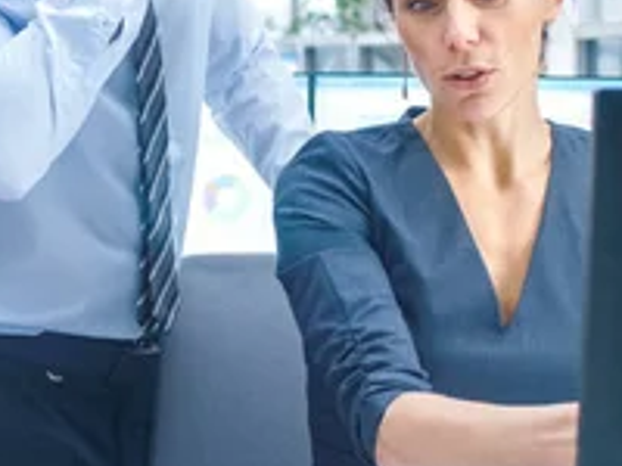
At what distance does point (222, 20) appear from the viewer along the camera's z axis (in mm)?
2163

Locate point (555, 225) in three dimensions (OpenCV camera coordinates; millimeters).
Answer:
(221, -7, 1733)

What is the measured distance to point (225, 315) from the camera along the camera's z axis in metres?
1.91

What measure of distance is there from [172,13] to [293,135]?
248 mm

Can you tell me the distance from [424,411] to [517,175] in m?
0.39

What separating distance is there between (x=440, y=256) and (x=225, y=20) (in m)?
0.57

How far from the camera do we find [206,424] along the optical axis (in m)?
1.88

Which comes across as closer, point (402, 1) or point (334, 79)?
point (402, 1)

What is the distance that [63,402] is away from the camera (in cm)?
191

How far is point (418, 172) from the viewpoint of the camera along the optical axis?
69.2 inches

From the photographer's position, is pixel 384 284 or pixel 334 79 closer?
pixel 384 284

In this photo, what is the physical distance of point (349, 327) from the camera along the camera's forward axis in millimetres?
1608

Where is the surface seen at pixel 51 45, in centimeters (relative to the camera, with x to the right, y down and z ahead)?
(-24, -17, 174)

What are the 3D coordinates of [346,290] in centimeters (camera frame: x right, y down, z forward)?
(3, 5, 164)

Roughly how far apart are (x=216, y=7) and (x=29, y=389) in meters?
0.51

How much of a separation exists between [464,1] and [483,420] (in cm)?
54

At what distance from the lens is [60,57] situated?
174 cm

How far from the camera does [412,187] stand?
1.75 metres

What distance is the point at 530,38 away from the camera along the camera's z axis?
6.08 ft

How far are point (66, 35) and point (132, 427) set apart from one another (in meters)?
0.43
